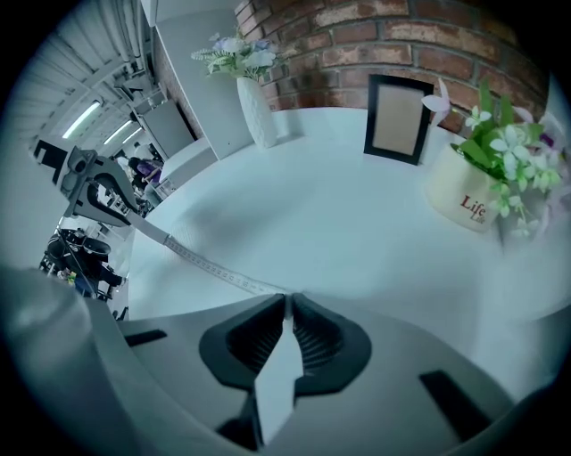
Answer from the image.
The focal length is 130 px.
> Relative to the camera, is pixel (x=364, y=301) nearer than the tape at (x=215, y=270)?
yep
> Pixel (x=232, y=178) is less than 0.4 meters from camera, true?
yep
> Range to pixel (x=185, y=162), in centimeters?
67.2 centimeters
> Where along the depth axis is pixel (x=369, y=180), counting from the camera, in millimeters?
184 millimeters
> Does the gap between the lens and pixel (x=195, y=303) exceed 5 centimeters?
yep
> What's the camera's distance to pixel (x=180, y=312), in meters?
0.127 meters
